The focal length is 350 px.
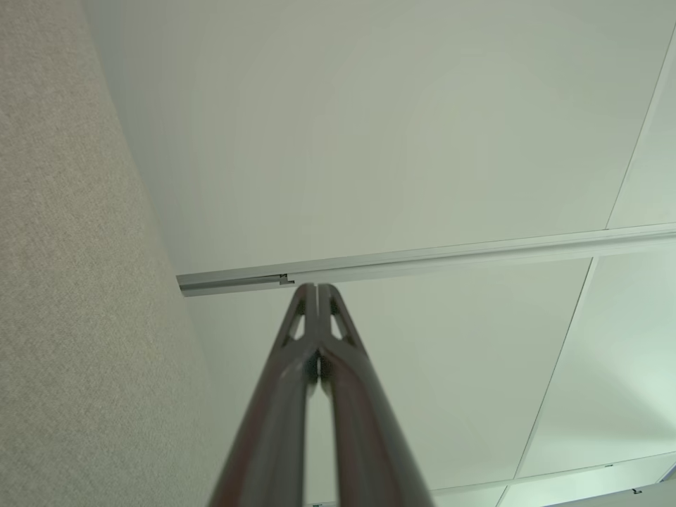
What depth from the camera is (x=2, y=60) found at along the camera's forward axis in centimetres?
18.6

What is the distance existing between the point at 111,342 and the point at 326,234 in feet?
1.742

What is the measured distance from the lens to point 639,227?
2.733 feet

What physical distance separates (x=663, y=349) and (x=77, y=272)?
1.535 m

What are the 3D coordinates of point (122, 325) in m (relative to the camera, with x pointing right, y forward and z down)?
(-0.180, 0.276, 0.060)

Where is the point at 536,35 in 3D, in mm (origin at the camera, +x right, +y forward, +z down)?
(344, 606, -379)

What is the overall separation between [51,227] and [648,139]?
100.0 centimetres

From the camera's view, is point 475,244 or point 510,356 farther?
point 510,356

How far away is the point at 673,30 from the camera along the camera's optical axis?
624 millimetres

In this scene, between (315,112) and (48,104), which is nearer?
(48,104)

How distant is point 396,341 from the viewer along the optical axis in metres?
0.928

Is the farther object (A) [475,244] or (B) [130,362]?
(A) [475,244]

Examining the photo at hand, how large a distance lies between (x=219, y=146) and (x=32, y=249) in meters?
0.481

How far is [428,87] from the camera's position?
630 mm

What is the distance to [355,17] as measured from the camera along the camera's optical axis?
1.846 ft

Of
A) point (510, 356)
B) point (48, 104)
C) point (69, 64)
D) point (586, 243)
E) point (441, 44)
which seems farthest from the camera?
point (510, 356)

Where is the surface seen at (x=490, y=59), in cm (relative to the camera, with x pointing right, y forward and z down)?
(26.8, 61.8, -34.2)

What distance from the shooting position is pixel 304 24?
55.7 centimetres

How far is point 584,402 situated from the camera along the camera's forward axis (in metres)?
1.125

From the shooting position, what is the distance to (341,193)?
0.709m

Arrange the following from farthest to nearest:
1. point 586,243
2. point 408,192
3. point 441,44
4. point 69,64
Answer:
point 586,243
point 408,192
point 441,44
point 69,64

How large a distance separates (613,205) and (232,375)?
103.1cm

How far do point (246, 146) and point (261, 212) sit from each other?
0.433 ft
